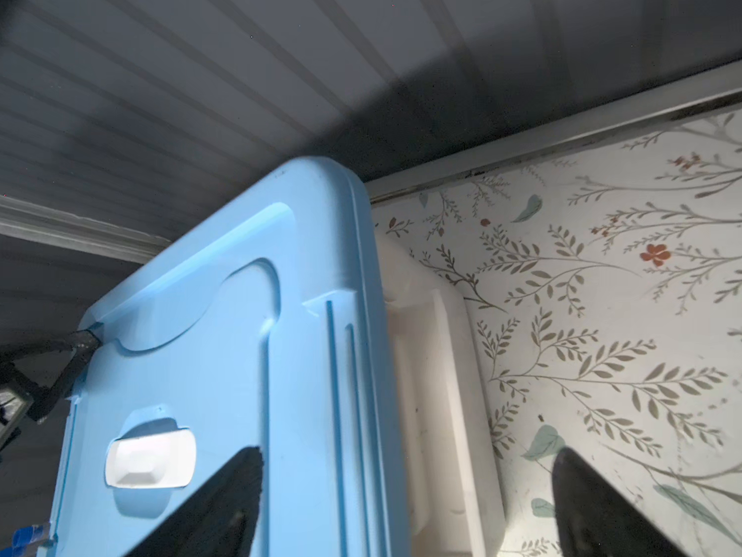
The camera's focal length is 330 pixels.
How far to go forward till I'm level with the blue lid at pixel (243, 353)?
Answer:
6.1 centimeters
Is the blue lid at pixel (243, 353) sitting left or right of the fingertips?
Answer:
left
